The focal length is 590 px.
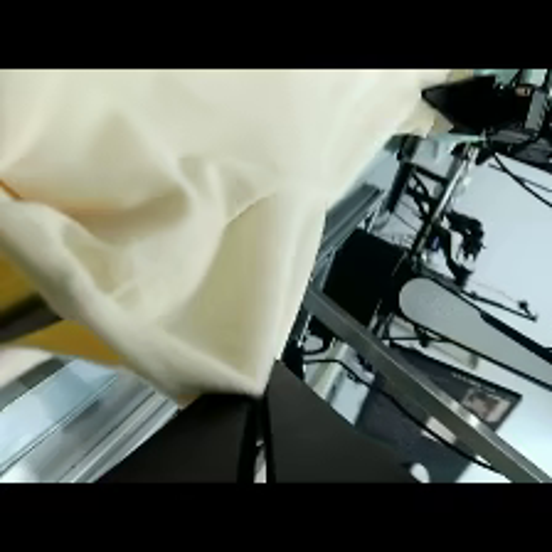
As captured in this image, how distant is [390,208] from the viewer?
46.26 inches

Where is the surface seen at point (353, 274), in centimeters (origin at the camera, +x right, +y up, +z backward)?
(11.9, 1.3, -73.2)

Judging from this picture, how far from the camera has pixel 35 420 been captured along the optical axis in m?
0.285

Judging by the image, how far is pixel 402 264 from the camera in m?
0.724

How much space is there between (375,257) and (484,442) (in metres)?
0.296

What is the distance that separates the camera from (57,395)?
0.293m

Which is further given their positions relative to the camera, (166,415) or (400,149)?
(400,149)

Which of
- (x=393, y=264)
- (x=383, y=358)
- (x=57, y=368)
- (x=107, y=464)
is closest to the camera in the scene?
(x=57, y=368)

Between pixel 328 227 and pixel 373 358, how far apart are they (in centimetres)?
22.0

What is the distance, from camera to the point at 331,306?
1.884 ft

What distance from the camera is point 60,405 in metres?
0.301

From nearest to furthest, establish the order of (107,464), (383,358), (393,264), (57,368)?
1. (57,368)
2. (107,464)
3. (383,358)
4. (393,264)

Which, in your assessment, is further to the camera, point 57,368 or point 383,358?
point 383,358

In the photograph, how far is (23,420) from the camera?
0.274 meters

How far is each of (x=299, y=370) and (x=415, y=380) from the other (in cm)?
24.3

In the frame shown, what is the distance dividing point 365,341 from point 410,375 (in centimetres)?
5.1

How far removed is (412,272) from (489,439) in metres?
0.274

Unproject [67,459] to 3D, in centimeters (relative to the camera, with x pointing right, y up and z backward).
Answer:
(-11.0, -10.1, -34.3)

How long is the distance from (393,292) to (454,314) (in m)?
0.076

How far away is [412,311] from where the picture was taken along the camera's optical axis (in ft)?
2.354

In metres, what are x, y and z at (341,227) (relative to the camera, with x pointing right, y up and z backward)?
(0.104, 0.071, -0.732)

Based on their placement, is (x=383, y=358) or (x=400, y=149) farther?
(x=400, y=149)

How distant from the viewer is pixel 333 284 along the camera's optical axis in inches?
29.29
